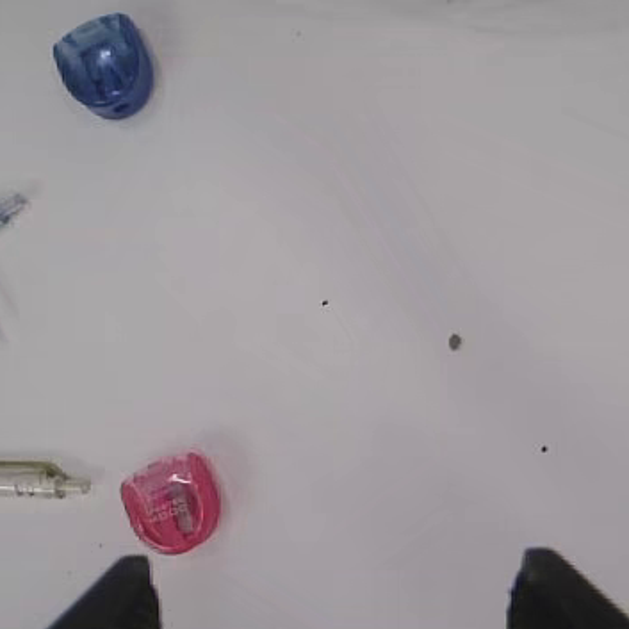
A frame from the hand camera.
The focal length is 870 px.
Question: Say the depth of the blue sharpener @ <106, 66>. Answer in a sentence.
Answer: It's about 376 mm away.

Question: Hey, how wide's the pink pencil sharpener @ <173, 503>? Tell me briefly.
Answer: About 39 mm across.

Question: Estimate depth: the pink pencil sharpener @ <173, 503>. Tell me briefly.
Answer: 371 mm or so.

